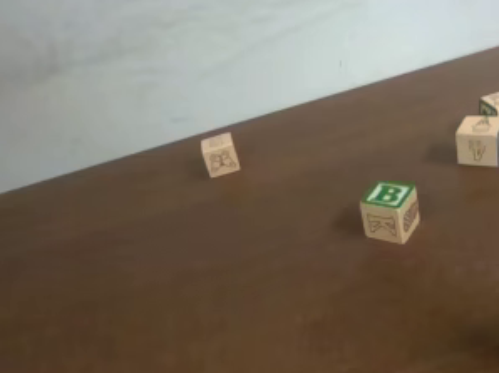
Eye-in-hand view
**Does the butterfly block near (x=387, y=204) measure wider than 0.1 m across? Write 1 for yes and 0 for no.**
0

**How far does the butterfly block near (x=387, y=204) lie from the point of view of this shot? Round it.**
Approximately 0.37 m.

